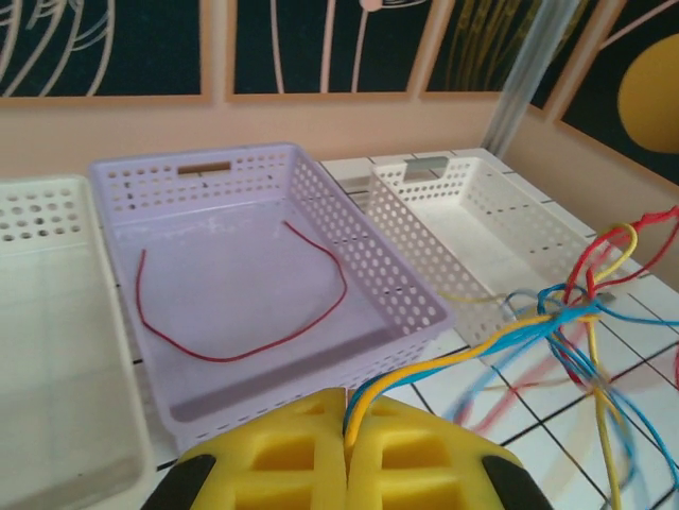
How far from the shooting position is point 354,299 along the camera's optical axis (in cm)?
48.0

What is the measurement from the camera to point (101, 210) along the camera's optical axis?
1.311 feet

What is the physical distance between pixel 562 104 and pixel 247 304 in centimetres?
70.7

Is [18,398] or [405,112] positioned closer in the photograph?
[18,398]

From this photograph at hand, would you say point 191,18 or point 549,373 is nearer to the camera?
point 549,373

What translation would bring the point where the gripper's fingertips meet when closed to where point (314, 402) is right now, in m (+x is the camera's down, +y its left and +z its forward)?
(-0.005, 0.006, -0.010)

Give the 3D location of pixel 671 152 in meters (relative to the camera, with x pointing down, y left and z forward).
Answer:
(-0.166, -0.527, 0.656)

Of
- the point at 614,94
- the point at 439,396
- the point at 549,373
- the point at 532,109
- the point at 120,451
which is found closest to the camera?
the point at 120,451

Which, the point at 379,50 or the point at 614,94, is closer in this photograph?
the point at 379,50

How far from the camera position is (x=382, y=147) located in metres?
0.777

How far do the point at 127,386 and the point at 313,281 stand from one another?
0.249 metres

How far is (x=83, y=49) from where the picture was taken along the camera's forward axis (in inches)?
18.08

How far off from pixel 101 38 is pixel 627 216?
32.60 inches

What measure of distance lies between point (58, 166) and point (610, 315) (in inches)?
29.00

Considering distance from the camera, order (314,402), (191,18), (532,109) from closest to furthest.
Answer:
(314,402) → (191,18) → (532,109)

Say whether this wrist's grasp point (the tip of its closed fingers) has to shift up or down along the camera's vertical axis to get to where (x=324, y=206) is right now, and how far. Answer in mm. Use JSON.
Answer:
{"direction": "up", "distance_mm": 98}

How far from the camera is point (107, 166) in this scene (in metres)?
0.451

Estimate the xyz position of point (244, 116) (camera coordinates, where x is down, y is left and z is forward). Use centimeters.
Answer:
(-20.3, 13.4, 60.5)

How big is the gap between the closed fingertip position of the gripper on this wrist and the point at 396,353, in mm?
264

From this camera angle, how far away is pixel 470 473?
0.198 ft

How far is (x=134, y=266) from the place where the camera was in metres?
0.451

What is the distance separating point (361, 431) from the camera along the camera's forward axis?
2.84 inches

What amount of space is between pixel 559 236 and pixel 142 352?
51.6 cm

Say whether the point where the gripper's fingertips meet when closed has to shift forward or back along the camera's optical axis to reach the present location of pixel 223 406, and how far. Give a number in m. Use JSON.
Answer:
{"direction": "forward", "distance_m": 0.263}

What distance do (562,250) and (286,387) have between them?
437 millimetres

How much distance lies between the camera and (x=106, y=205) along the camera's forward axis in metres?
0.473

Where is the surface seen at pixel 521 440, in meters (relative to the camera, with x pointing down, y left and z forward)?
(0.171, -0.172, 0.390)
